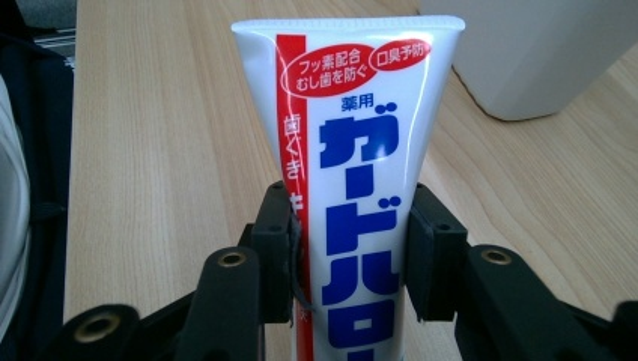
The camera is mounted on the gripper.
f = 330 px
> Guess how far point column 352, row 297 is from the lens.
3.4 in
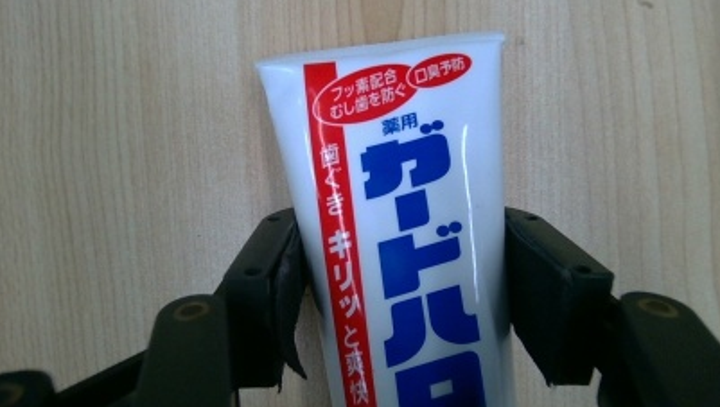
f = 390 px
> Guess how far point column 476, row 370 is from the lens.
3.1 in
